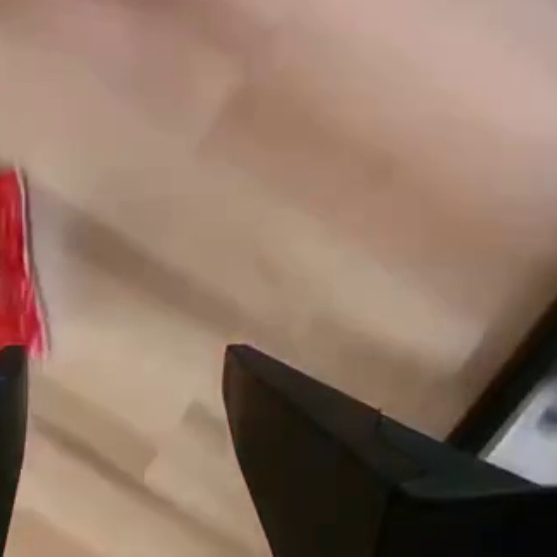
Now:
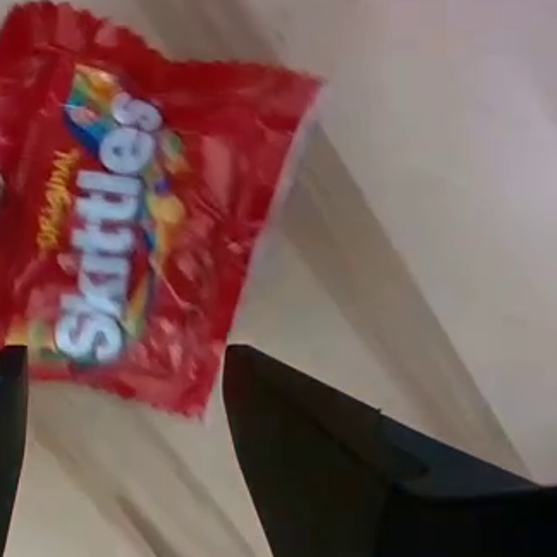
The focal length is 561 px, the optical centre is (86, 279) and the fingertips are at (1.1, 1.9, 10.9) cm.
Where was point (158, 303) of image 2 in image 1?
out of view
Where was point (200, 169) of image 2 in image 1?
out of view
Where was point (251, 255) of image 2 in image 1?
[20, 257]
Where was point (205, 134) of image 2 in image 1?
out of view
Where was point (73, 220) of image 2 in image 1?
out of view
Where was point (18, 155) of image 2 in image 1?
out of view
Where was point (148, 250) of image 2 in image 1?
out of view
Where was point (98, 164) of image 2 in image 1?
out of view
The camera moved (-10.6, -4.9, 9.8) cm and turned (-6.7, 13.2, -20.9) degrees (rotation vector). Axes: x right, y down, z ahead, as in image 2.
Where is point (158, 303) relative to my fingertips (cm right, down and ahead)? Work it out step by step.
In image 1: out of view, so can't triangulate
Depth by eye: about 12.1 cm
Right of the camera = (x - centre x) * depth / focal length = (158 - 86) * 12.1 / 561 = 1.6 cm
Down from the camera = (y - centre y) * depth / focal length = (303 - 279) * 12.1 / 561 = 0.5 cm
From the fingertips = (right, down, depth) - fingertips = (1.6, 0.5, 12.1) - (1.1, 1.9, 10.9) = (0.5, -1.4, 1.2) cm
If I closed now, would that point be between the fingertips? no
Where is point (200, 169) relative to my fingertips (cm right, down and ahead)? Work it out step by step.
In image 1: out of view, so can't triangulate
Depth by eye: about 11.7 cm
Right of the camera = (x - centre x) * depth / focal length = (200 - 86) * 11.7 / 561 = 2.4 cm
Down from the camera = (y - centre y) * depth / focal length = (169 - 279) * 11.7 / 561 = -2.3 cm
From the fingertips = (right, down, depth) - fingertips = (2.4, -2.3, 11.7) - (1.1, 1.9, 10.9) = (1.3, -4.2, 0.8) cm
If I closed now, would that point be between the fingertips? no
